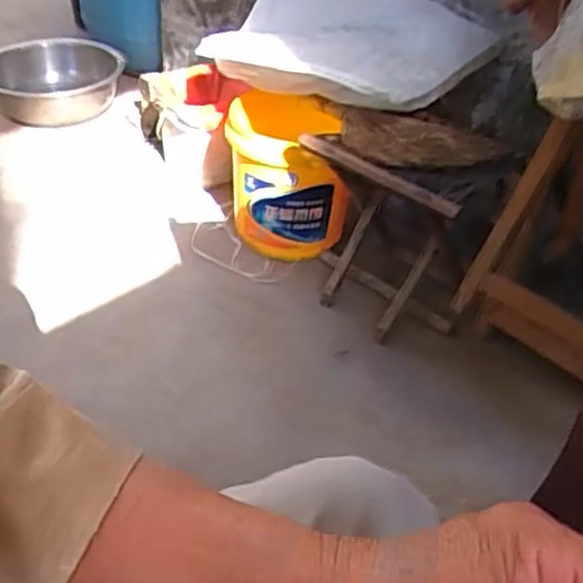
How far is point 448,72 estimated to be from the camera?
118.6 centimetres

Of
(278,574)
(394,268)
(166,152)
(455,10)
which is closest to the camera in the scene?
(278,574)

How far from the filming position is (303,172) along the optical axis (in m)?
1.317

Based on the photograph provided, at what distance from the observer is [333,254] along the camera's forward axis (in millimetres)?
1426

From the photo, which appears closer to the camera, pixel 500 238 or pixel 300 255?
pixel 500 238

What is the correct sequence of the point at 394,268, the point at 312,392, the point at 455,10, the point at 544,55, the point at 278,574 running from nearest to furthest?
1. the point at 278,574
2. the point at 544,55
3. the point at 312,392
4. the point at 455,10
5. the point at 394,268

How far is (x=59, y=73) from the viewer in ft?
6.637

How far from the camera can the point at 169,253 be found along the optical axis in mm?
1852

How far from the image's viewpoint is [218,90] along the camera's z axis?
5.489 ft

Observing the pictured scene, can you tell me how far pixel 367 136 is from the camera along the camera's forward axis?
48.58 inches

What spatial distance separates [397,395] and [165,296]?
1.563 ft

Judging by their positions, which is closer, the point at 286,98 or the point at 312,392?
the point at 312,392

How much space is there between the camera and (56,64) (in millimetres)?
2039

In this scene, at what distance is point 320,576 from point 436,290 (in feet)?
3.838

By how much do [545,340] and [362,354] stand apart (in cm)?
30.8

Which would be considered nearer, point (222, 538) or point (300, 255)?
point (222, 538)

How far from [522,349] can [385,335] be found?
24.0 centimetres

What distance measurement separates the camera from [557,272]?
1367 mm

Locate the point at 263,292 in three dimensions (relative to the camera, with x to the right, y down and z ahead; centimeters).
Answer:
(-5.6, 0.4, 136.7)

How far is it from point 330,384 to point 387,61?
54.3cm

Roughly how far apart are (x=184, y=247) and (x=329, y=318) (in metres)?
0.363

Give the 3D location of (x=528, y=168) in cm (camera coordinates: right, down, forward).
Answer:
(36.7, -19.0, 110.8)

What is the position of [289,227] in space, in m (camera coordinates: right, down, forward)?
(-0.006, -0.128, 1.411)
